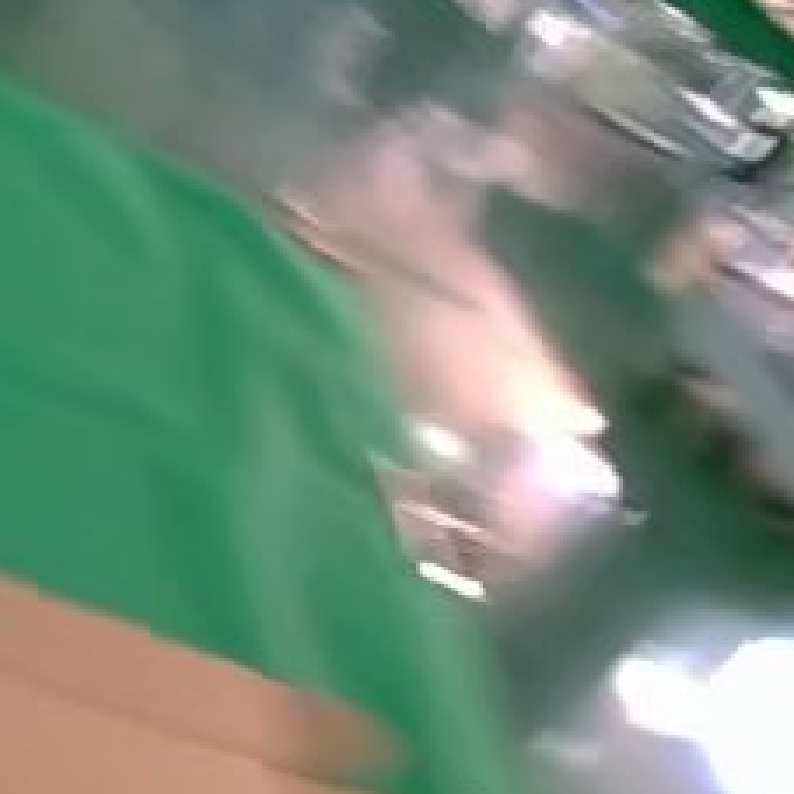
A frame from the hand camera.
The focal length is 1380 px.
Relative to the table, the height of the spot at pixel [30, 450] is 0.0cm.
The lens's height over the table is 31.1cm.
